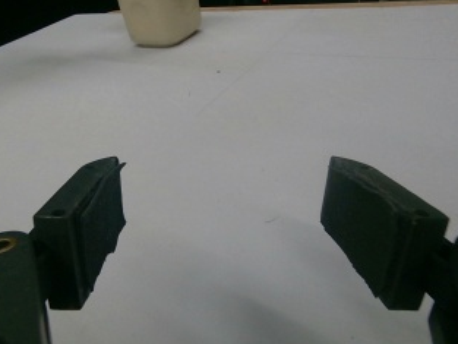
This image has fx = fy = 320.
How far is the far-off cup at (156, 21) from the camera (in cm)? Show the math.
True span ≈ 9.6 cm
Endpoints: (125, 21), (201, 21)
Span in the image = 201 - 125 = 76 px
Distance = focal length · true span / span in the image = 320 · 9.6 / 76 = 40.4 cm
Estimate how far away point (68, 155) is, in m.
0.240
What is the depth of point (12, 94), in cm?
36.4
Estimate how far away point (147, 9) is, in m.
0.369
